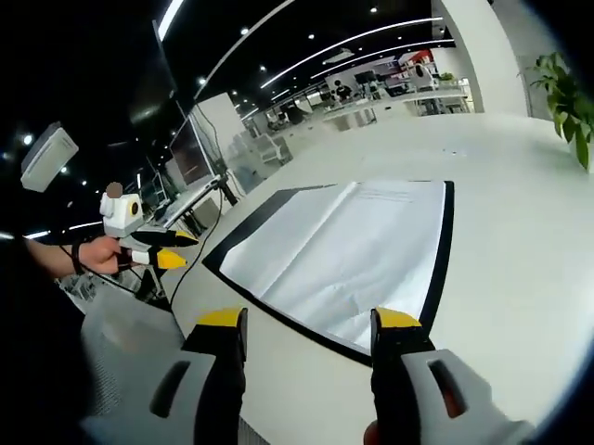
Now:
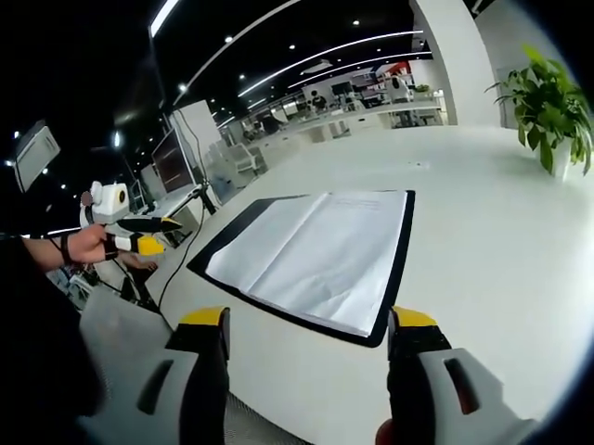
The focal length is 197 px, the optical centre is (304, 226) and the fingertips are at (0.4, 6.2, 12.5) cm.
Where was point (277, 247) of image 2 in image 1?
[299, 243]
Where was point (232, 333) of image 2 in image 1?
[248, 335]
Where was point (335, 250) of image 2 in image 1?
[365, 249]
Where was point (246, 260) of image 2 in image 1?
[263, 258]
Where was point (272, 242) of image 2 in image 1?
[293, 237]
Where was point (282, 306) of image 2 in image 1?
[299, 317]
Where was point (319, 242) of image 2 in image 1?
[347, 239]
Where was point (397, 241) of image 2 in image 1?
[438, 239]
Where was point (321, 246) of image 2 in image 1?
[349, 243]
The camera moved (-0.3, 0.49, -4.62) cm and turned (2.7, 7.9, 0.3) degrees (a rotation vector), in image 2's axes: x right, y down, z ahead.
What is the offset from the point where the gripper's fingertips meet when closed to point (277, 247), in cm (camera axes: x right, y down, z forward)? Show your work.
Match in image 1: (299, 243)
Lens distortion: small
With the camera's turn undone = (299, 243) rotated by (-2.7, -7.9, -0.3) degrees = (272, 253)
Shift in y = 253 - 247 = 6 px, too small to triangulate
Estimated depth ~ 35.6 cm
Right of the camera = (x - centre x) * depth / focal length = (277 - 304) * 35.6 / 197 = -4.9 cm
Down from the camera = (y - centre y) * depth / focal length = (247 - 226) * 35.6 / 197 = 3.8 cm
Offset = (right, down, depth) - fingertips = (-4.9, 3.8, 35.6) - (0.4, 6.2, 12.5) = (-5.3, -2.4, 23.1) cm
If I closed now, would that point be between the fingertips? no
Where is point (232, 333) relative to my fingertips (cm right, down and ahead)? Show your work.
Match in image 1: (248, 335)
Lens distortion: too large to triangulate
Estimated depth ~ 23.4 cm
Right of the camera ~ -10.1 cm
Down from the camera ~ 15.0 cm
Offset = (right, down, depth) - fingertips = (-10.1, 15.0, 23.4) - (0.4, 6.2, 12.5) = (-10.5, 8.8, 10.9) cm
If I closed now, would that point be between the fingertips? no
